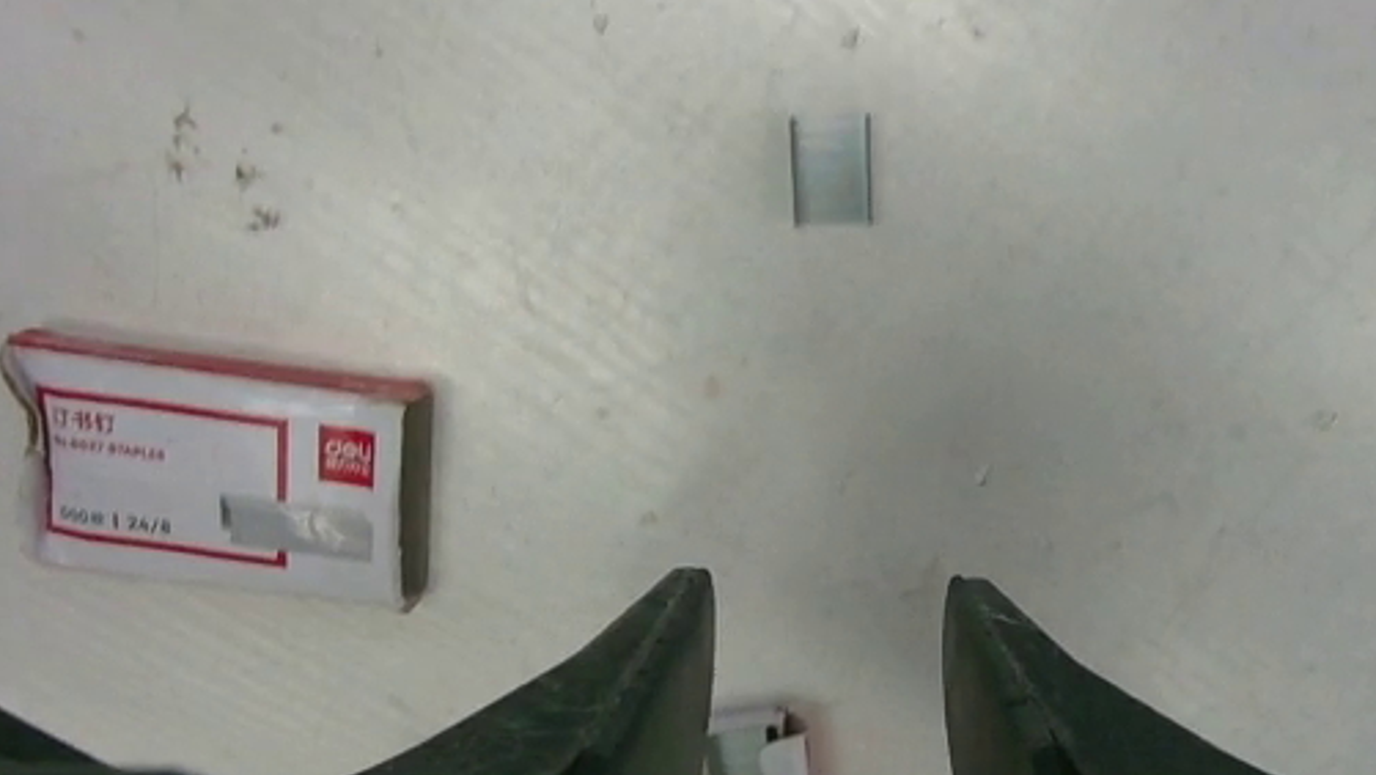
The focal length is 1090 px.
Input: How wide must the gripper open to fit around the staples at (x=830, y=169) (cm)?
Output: 1.3 centimeters
